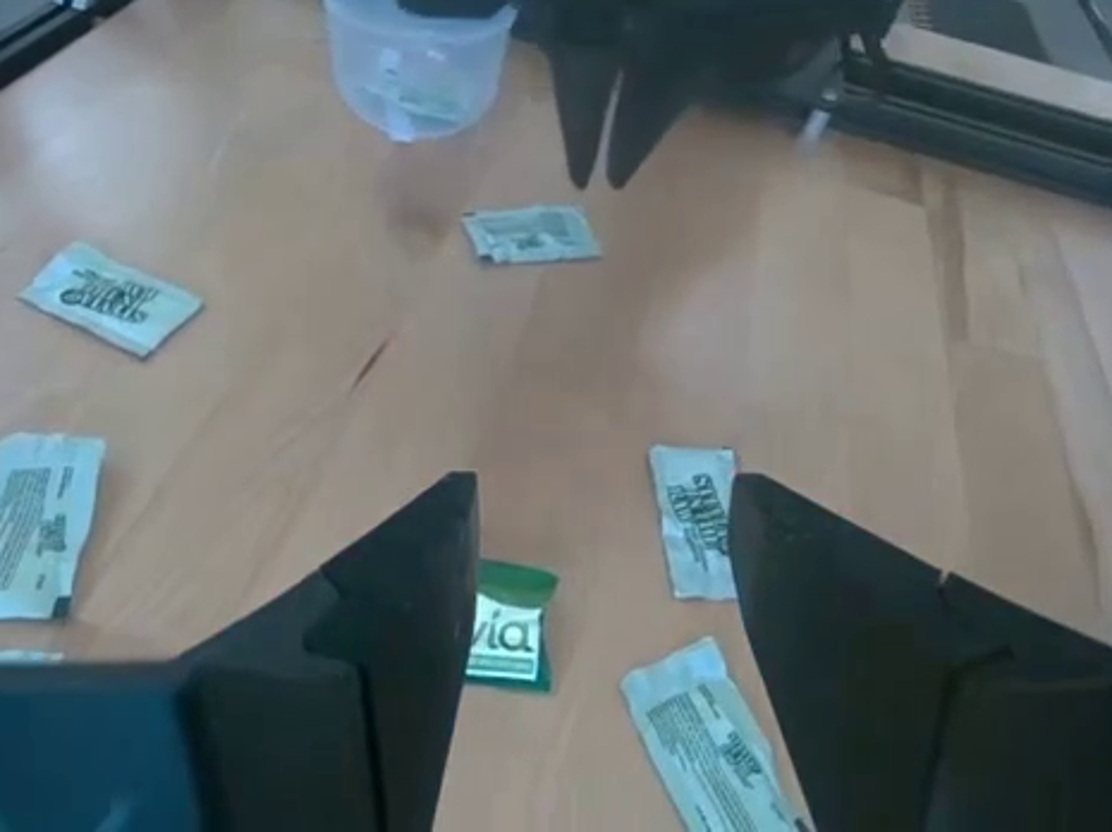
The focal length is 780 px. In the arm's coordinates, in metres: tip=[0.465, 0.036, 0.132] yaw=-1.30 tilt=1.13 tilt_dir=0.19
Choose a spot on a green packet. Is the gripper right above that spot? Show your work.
Green packet: pixel (508, 661)
Where the gripper would land: (482, 820)
Offset right in the picture ≈ 0.004 m
Offset up in the picture ≈ 0.042 m
Picture right, in the arm's axes = (cos(yaw), sin(yaw)) = (cos(-1.30), sin(-1.30)) = (0.267, -0.964)
Picture up, in the arm's axes = (-sin(yaw), cos(yaw)) = (0.964, 0.267)
Move = offset right · picture right + offset up · picture up = 0.004 · (0.267, -0.964) + 0.042 · (0.964, 0.267) = (0.042, 0.007) m
Goal = tip + move = (0.465, 0.036) + (0.042, 0.007) = (0.507, 0.043) m
Distance to move = √(0.042² + 0.007²) = 0.043 m
Lined up (within 0.02 m)? 0.043 ≥ 0.02, so no
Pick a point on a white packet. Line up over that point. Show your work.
White packet: pixel (17, 570)
Where the gripper would land: (482, 820)
Offset right in the picture ≈ -0.141 m
Offset up in the picture ≈ 0.059 m
Picture right, in the arm's axes = (cos(yaw), sin(yaw)) = (cos(-1.30), sin(-1.30)) = (0.267, -0.964)
Picture up, in the arm's axes = (-sin(yaw), cos(yaw)) = (0.964, 0.267)
Move = offset right · picture right + offset up · picture up = -0.141 · (0.267, -0.964) + 0.059 · (0.964, 0.267) = (0.019, 0.152) m
Goal = tip + move = (0.465, 0.036) + (0.019, 0.152) = (0.484, 0.188) m
Distance to move = √(0.019² + 0.152²) = 0.153 m
Lined up to begin with (within 0.02 m)? 0.153 ≥ 0.02, so no
